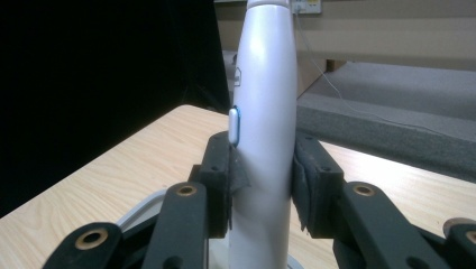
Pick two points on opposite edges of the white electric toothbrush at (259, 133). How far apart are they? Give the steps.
True span ~ 2.4 cm
Endpoints: (229, 132), (294, 136)
Apparent span = sqrt((294 - 229)**2 + (136 - 132)**2) = 65 px
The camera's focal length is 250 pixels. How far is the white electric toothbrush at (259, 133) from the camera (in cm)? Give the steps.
Distance from the camera = focal length * true span / apparent span = 250 * 2.4 / 65 = 9.2 cm
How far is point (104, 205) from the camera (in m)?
0.363
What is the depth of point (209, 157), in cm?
8.1
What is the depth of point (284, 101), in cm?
8.6
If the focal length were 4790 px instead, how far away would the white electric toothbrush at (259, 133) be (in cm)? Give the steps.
Distance from the camera = focal length * true span / apparent span = 4790 * 2.4 / 65 = 176.9 cm
